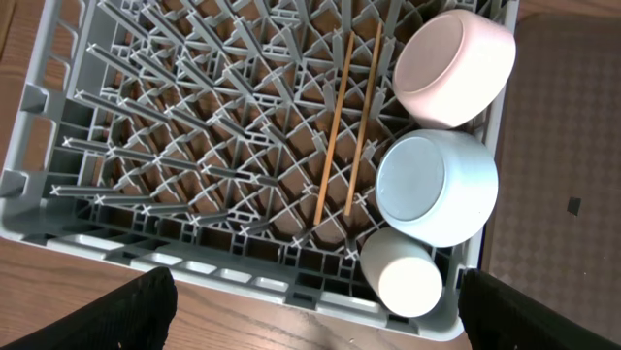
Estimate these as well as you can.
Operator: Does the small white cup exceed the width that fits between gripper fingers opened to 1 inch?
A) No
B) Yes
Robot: B
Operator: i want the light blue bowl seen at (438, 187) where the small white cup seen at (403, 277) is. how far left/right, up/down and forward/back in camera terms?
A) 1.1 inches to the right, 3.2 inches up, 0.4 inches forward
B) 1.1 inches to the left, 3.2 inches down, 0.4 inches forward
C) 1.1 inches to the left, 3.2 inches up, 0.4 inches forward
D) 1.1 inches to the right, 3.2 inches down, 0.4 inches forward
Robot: B
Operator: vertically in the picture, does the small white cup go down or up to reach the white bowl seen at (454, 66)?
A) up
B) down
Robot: A
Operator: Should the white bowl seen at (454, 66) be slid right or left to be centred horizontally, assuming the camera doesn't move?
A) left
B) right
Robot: A
